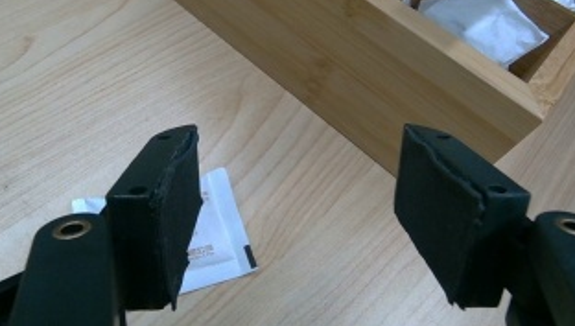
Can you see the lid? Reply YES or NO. NO
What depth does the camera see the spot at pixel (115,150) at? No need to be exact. I'd estimate 186 mm.
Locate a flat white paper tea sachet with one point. (218,242)
